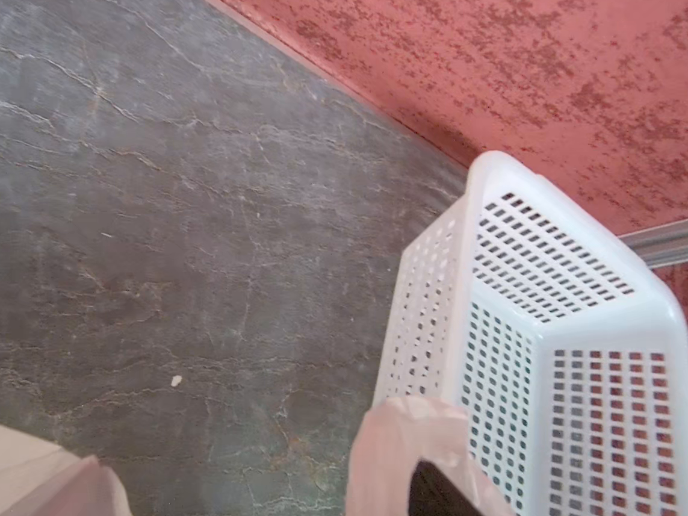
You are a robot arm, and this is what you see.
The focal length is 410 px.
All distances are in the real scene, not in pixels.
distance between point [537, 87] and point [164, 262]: 35.3 cm
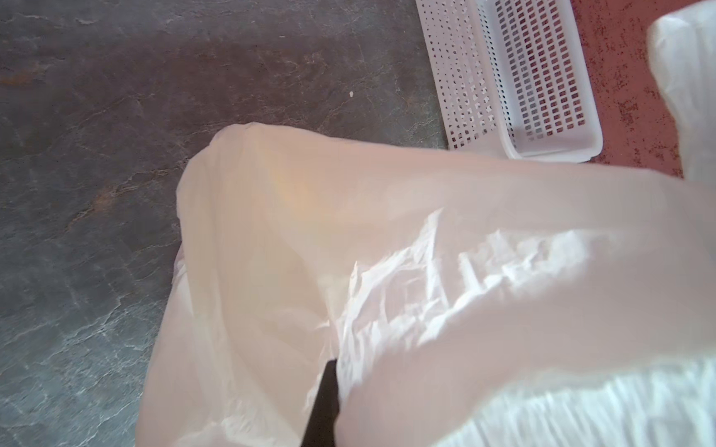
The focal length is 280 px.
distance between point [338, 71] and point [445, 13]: 16.4 cm
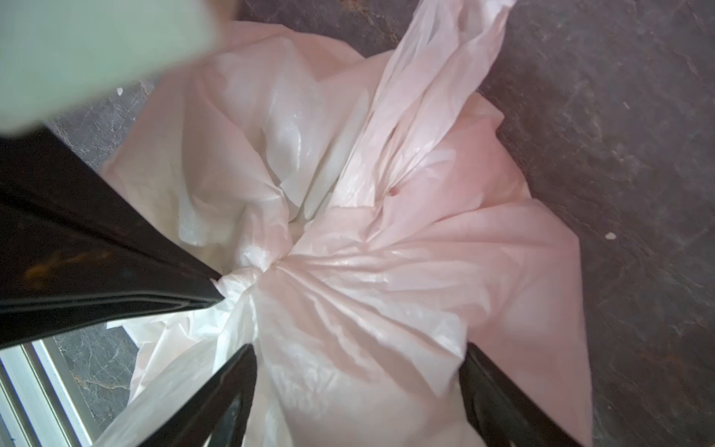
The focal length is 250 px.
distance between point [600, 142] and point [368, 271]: 22.8 cm
